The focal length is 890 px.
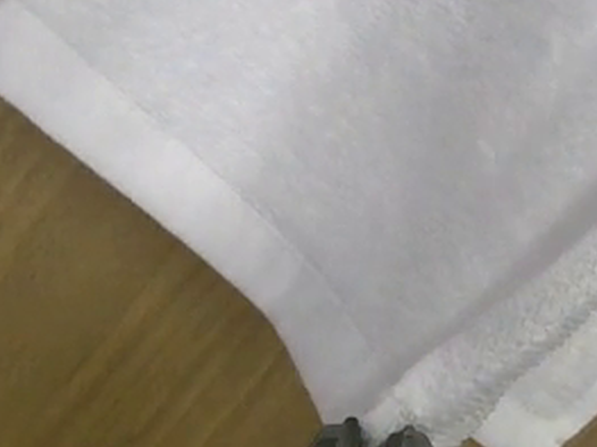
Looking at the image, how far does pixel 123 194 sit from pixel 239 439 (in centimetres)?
7.2

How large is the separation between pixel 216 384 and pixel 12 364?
53 millimetres

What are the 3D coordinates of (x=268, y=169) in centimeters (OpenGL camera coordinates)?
(-0.7, 1.2, -21.7)

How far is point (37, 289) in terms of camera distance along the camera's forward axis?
23.5 centimetres

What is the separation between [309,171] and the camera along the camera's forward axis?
0.216 m

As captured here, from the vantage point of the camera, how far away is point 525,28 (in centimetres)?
20.4

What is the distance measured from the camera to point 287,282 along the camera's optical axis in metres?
0.216

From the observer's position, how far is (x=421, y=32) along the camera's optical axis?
0.209 metres

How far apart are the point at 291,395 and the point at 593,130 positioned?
105mm

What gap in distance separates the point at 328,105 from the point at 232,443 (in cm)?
9.6

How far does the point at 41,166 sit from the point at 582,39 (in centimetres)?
13.1

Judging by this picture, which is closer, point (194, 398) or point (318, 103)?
point (318, 103)

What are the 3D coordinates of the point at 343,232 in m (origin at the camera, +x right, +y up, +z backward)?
(0.011, -0.002, -0.213)

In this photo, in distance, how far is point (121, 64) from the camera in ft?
0.712

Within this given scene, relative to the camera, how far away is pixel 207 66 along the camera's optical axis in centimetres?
21.6

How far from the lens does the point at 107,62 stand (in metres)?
0.217

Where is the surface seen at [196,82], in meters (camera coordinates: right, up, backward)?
(-0.023, 0.032, -0.217)

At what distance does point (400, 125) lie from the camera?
8.31 inches

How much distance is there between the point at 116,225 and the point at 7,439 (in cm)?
7.0
